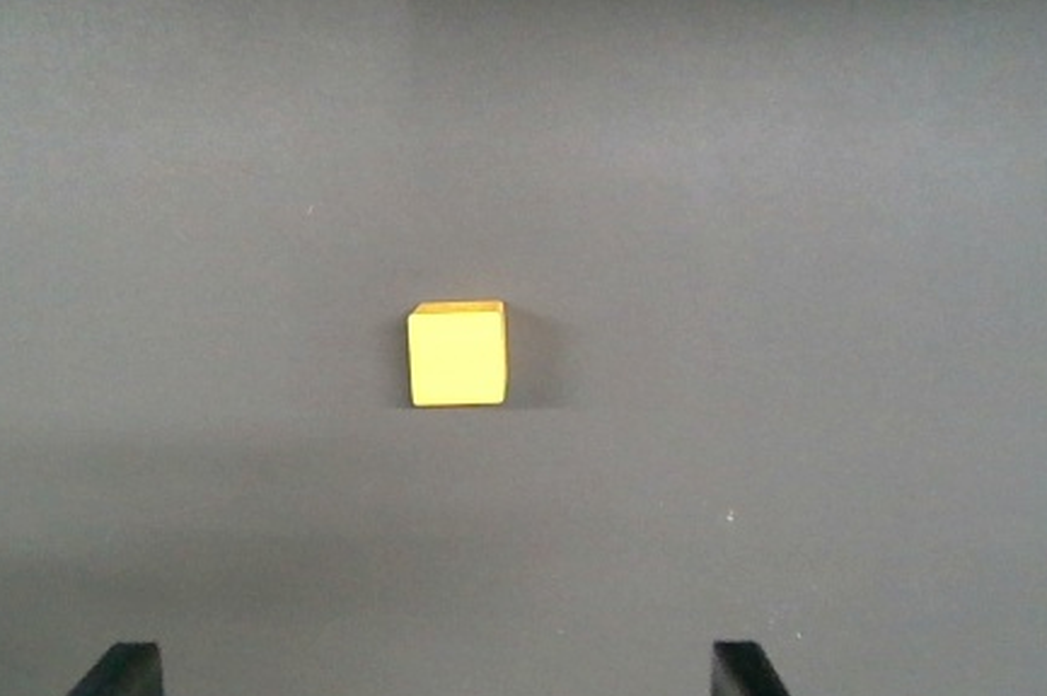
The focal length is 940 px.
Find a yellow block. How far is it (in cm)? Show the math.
Location: (455, 334)
Edge pixels: (458, 303), (458, 404)
Span in the image = 404 - 303 = 101 px
Real span ~ 5.5 cm
Depth = focal length * real span / span in the image = 940 * 5.5 / 101 = 51.2 cm
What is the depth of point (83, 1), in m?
0.535
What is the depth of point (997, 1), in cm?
51.1
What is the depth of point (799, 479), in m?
0.555
